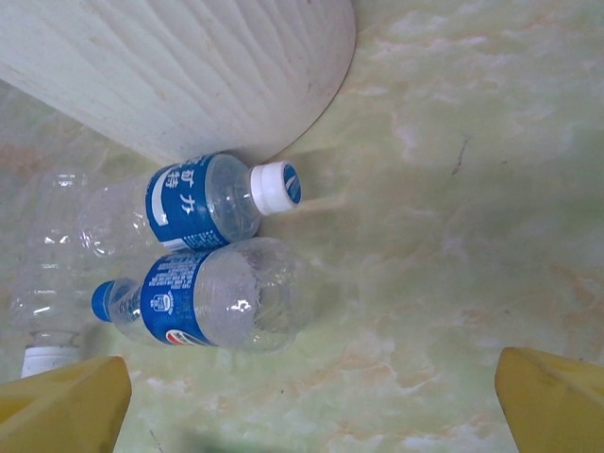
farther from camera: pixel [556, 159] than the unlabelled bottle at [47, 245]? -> no
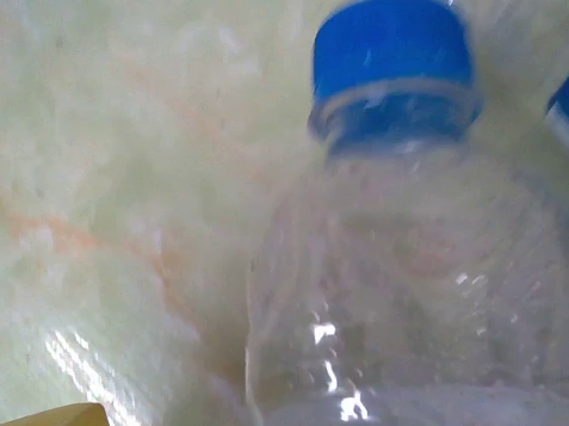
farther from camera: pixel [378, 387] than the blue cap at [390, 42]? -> no
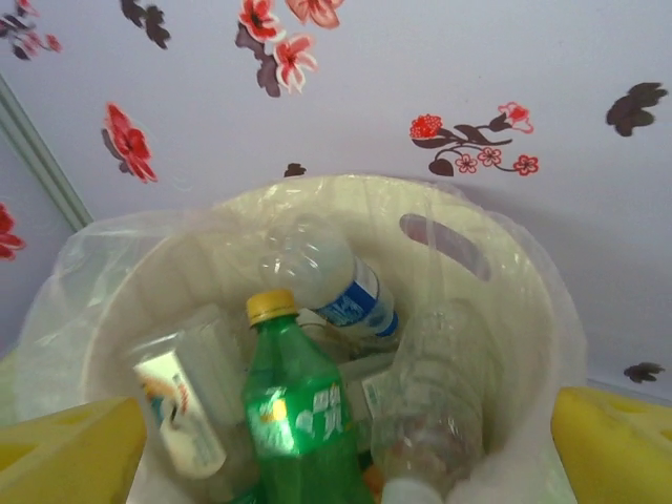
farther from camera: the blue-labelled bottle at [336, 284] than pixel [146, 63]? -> no
